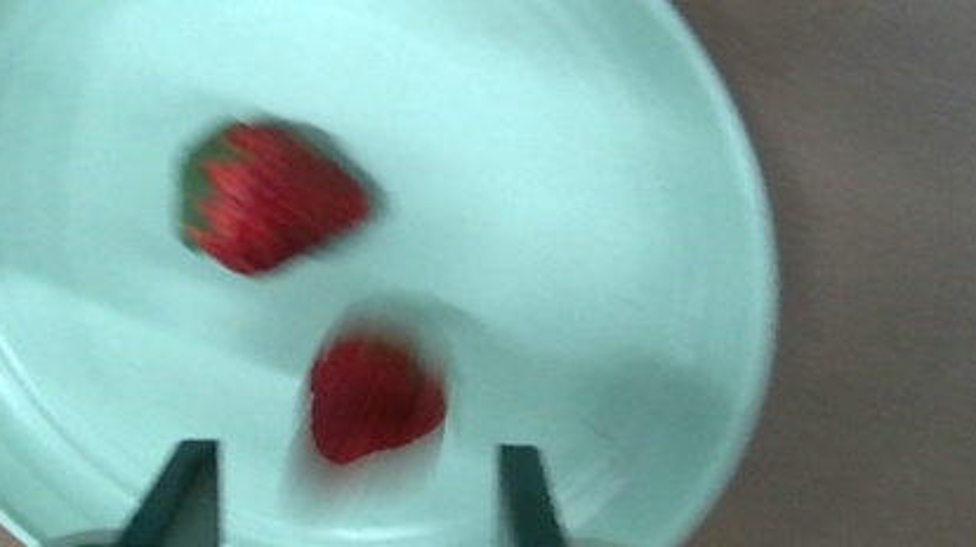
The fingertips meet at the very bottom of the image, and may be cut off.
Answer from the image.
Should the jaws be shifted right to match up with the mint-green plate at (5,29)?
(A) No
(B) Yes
A

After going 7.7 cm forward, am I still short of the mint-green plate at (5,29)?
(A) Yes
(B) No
B

